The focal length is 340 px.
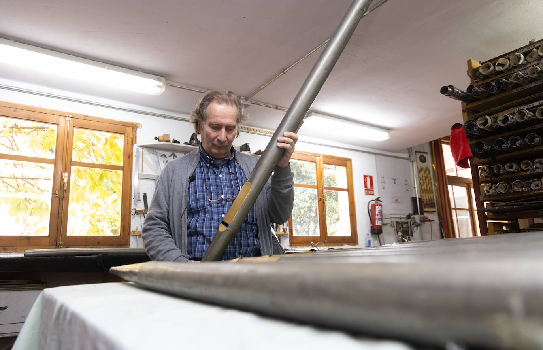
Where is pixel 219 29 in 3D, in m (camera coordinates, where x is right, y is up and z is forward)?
(-0.50, 1.39, 3.25)

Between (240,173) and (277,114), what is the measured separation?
3801mm

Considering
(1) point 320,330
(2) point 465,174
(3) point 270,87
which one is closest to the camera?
(1) point 320,330

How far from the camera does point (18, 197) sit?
12.7 feet

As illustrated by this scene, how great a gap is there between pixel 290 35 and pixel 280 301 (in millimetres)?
3422

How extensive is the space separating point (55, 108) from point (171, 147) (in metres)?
1.46

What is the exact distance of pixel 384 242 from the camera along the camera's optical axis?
6.83 metres

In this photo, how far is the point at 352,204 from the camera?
6621 millimetres

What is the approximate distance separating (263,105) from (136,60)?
184cm

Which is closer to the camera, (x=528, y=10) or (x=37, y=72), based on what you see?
(x=528, y=10)

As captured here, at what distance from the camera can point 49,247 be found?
3920 millimetres

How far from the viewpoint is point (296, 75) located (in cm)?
414

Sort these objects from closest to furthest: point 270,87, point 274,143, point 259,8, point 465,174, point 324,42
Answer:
point 274,143, point 259,8, point 324,42, point 270,87, point 465,174

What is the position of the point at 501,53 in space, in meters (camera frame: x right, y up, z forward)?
(2.69, 1.41, 3.96)

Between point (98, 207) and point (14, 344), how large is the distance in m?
4.02

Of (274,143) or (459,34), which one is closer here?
(274,143)

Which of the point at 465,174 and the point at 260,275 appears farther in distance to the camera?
the point at 465,174

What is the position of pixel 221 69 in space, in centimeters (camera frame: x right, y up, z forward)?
(-58, 124, 400)

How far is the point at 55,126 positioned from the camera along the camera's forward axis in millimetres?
4215

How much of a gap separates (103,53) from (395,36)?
3.05m

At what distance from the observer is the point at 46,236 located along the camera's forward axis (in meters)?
3.93

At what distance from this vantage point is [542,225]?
2213 mm

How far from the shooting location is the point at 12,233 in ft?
12.4
